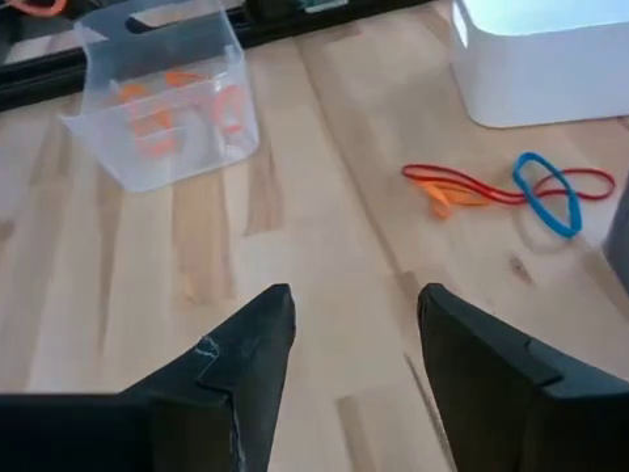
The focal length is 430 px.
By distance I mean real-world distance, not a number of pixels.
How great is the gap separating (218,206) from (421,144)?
16.8cm

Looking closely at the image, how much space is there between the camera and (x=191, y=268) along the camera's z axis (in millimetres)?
296

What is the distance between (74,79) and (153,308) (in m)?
0.348

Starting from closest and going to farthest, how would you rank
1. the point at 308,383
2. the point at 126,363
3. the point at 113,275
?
1. the point at 308,383
2. the point at 126,363
3. the point at 113,275

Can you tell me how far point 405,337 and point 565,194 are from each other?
154mm

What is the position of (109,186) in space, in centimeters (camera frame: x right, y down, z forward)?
(-17.6, -4.2, 36.9)

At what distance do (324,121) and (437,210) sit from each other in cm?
14.3

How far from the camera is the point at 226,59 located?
1.526 ft

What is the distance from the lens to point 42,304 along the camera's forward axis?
0.973 feet

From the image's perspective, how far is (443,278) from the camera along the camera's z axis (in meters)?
0.260

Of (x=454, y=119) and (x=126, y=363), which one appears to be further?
(x=454, y=119)

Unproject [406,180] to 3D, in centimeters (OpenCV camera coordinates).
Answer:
(6.9, -4.2, 31.8)

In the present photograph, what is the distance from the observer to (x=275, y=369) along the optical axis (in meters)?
0.086

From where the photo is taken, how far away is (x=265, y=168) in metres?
0.352

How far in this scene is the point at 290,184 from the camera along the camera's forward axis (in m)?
0.335

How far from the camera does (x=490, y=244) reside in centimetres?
27.0

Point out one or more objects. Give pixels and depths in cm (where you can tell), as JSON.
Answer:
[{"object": "clear basket", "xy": [160, 92]}, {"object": "red band", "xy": [463, 181]}, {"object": "white basket", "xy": [586, 59], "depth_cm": 28.4}, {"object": "blue band", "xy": [547, 190]}]

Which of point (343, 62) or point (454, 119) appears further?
point (343, 62)
